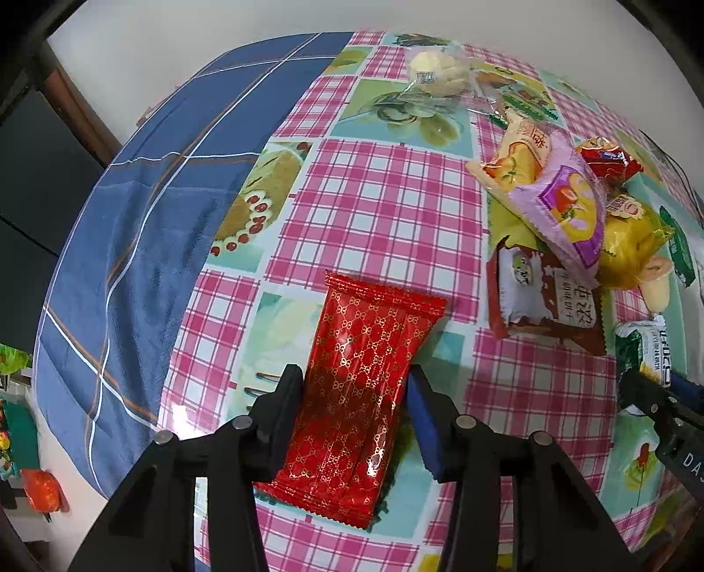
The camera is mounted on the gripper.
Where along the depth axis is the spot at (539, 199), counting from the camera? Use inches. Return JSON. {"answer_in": 3.6}
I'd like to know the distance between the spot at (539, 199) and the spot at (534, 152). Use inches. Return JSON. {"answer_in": 2.8}
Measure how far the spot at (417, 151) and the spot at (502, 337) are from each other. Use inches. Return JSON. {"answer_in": 5.6}
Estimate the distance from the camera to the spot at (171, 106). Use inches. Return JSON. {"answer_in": 10.0}
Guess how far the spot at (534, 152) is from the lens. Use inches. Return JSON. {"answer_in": 4.9}
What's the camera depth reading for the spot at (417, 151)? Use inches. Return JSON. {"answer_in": 6.8}
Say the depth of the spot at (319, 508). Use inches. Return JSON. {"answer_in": 3.9}
